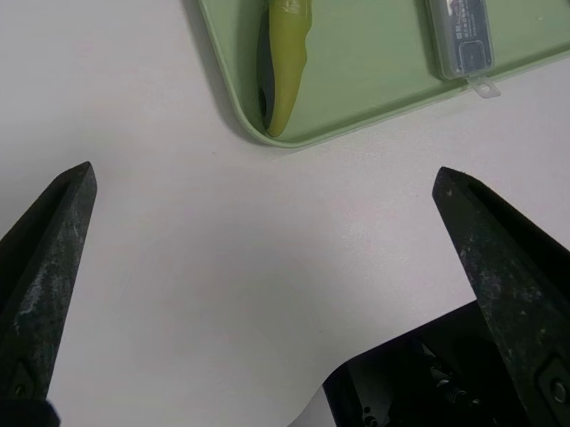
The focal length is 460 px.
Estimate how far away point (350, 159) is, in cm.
29.3
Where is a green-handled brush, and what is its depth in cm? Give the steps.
Location: (283, 20)
Endpoints: (260, 32), (304, 39)
Size in pixels = √((304 − 260)² + (39 − 32)²) = 45 px
Actual size ≈ 2.5 cm
Distance = focal length × actual size / size in pixels = 460 × 2.5 / 45 = 25.6 cm
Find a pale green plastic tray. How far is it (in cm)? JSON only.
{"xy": [368, 80], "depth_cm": 29.1}
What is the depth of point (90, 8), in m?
0.256
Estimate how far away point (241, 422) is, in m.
0.281
